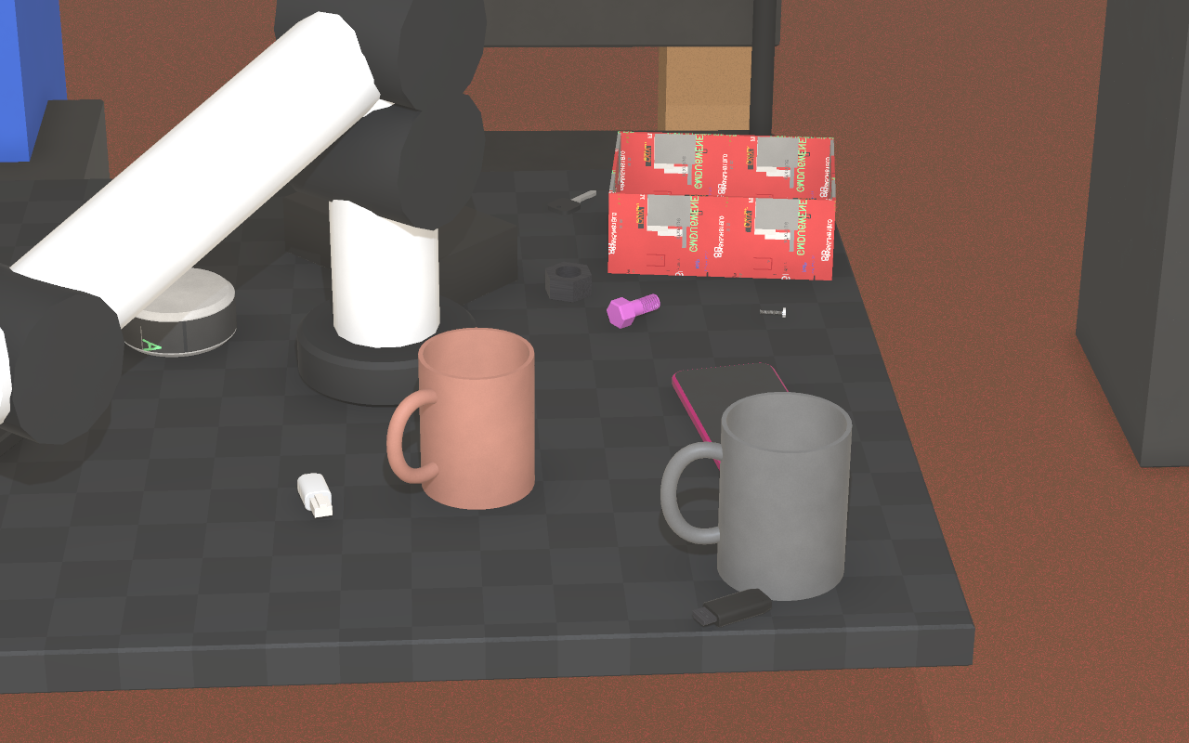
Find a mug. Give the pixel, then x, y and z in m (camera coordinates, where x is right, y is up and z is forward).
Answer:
[775, 494], at (0.109, -0.074, 1.670)

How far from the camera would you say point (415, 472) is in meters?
1.785

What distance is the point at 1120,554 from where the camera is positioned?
3.436m

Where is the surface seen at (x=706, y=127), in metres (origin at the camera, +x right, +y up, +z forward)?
(0.177, 0.385, 4.392)

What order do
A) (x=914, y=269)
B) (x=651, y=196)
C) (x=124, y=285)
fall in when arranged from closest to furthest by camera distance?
(x=124, y=285) → (x=651, y=196) → (x=914, y=269)

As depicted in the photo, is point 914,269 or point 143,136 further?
point 143,136

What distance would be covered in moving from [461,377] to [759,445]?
193 millimetres

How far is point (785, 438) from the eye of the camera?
1.738 meters

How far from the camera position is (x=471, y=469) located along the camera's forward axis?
1787 millimetres

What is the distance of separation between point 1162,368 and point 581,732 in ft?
3.186

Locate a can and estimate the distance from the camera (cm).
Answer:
(186,317), 197.6 cm

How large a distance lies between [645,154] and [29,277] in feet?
2.082

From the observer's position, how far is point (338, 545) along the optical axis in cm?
175.9

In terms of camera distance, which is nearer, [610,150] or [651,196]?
[651,196]

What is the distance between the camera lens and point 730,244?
2.105 metres

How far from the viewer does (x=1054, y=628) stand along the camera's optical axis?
3285 millimetres

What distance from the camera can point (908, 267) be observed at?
13.716 feet

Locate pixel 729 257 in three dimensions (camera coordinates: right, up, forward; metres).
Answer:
(0.103, 0.086, 2.110)

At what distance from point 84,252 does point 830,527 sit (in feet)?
1.616
